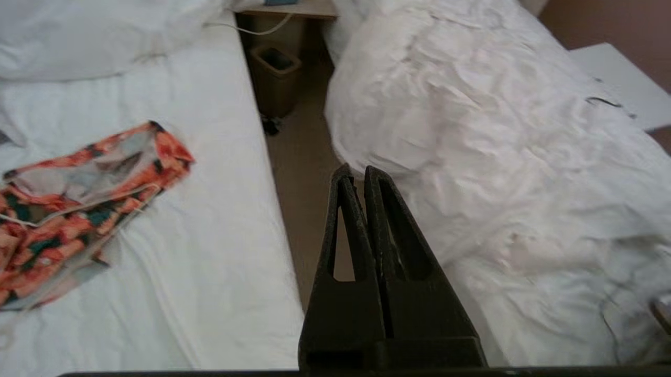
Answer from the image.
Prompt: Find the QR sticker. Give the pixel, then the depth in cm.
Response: This photo doesn't show any QR sticker.

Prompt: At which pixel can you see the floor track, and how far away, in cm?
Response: No floor track in view, so I can't say.

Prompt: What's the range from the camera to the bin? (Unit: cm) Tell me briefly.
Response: Somewhere near 148.1 centimeters.

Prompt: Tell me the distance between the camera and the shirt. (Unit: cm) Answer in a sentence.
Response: It's roughly 64.2 centimeters from the lens.

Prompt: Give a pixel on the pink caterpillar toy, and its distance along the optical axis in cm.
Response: I don't see any pink caterpillar toy in this image.

